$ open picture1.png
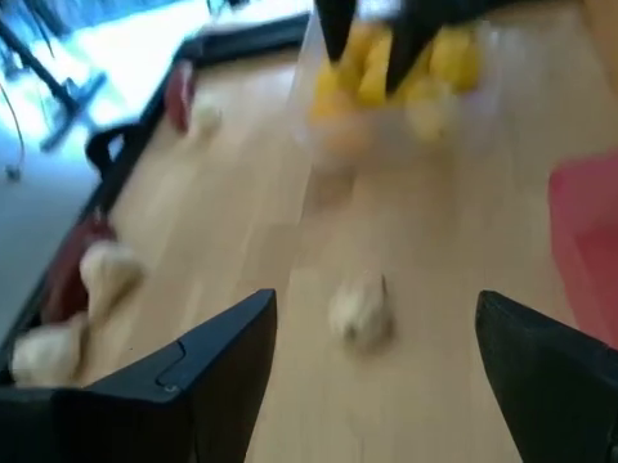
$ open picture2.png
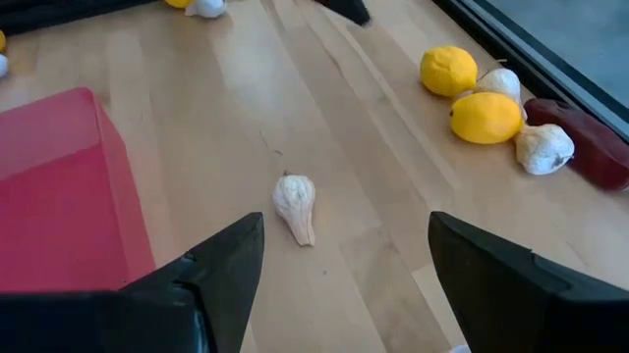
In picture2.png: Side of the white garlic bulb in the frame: right.
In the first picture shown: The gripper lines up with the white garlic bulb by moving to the left.
